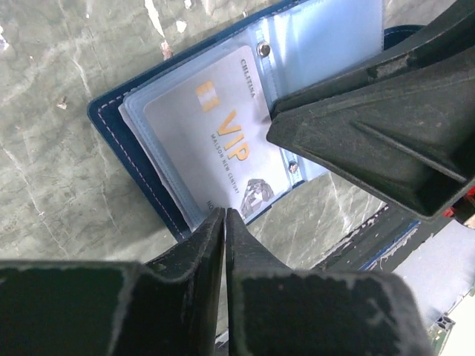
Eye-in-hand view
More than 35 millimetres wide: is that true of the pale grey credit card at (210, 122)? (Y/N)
Y
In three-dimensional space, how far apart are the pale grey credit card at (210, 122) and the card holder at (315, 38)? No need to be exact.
Measured point to point, the pale grey credit card at (210, 122) and the card holder at (315, 38) are 67 millimetres apart.
